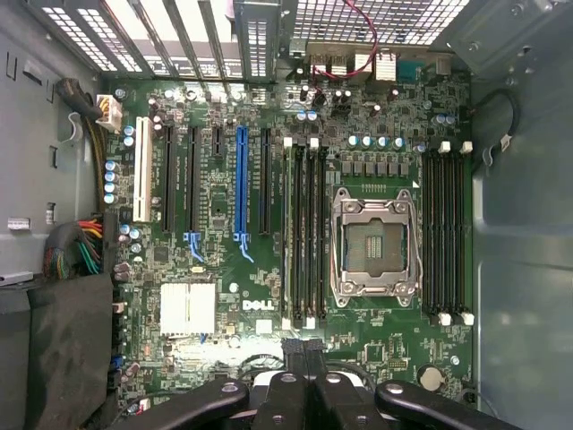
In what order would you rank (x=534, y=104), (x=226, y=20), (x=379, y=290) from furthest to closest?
(x=379, y=290), (x=534, y=104), (x=226, y=20)

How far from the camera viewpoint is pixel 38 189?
0.227 m

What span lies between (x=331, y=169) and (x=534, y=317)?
18.9cm

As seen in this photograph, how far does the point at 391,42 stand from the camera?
0.926 feet

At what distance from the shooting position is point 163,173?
303mm

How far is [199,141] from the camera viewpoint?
303mm

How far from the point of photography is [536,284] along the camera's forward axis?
0.807 feet

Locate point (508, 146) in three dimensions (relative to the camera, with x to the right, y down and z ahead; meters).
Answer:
(0.178, -0.058, 0.278)

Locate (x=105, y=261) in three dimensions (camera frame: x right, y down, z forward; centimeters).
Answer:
(-14.3, 3.3, 27.7)

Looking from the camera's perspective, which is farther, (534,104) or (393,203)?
(393,203)

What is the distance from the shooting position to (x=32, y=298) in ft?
0.605

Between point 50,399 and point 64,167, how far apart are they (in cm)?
15.4

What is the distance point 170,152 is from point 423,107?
0.755 ft

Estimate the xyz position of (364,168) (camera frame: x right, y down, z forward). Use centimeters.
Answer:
(7.0, -4.4, 31.2)

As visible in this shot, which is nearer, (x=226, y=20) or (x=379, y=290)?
(x=226, y=20)

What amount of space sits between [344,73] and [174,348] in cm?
27.8

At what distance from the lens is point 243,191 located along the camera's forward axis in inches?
11.91

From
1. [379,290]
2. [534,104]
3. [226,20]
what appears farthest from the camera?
[379,290]

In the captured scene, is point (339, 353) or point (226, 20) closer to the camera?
point (226, 20)

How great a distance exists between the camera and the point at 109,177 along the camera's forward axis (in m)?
0.292

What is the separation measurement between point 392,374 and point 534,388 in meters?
0.104

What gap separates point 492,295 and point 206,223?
0.819 feet

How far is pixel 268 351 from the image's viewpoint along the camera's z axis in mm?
303
